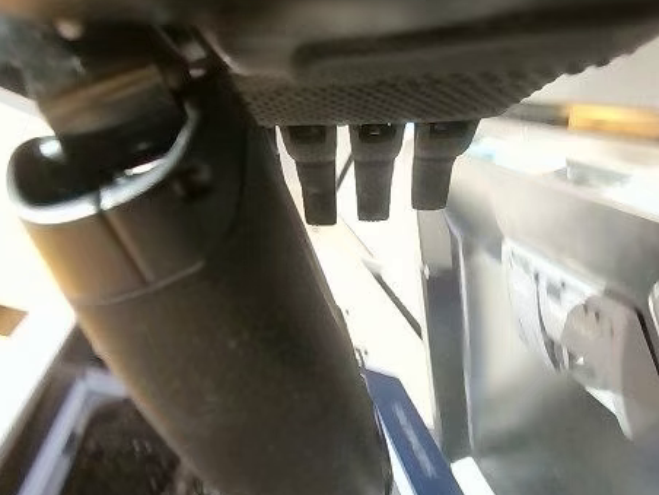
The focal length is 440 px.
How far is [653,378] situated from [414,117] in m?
0.201

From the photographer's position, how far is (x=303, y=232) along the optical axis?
0.248 ft

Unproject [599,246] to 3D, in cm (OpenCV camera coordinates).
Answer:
(13.1, 0.0, 21.6)

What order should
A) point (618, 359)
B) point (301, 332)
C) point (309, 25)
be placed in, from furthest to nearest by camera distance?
point (618, 359), point (301, 332), point (309, 25)

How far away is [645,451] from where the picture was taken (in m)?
0.230

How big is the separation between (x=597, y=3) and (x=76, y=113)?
0.061m

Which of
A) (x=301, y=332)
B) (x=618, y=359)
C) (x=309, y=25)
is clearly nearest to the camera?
(x=309, y=25)

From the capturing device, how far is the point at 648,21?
0.054 m

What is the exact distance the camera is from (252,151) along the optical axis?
0.062 m

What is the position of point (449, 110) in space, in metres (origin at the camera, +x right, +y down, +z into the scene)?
(0.020, -0.023, 0.078)

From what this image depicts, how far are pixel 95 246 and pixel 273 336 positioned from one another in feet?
0.093

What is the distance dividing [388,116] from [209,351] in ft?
0.163

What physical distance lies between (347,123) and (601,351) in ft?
0.691

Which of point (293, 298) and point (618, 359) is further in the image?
point (618, 359)

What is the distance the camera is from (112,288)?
0.199 feet

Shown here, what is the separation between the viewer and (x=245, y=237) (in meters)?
0.063

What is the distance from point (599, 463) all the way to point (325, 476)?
26.7cm

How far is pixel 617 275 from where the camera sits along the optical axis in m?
0.208

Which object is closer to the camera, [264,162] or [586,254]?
[264,162]

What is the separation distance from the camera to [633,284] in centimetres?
20.0

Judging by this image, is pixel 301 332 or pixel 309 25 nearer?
pixel 309 25

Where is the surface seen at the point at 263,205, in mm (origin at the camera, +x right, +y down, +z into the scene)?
(-9, -6, 64)

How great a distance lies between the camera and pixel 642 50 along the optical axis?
0.691 ft
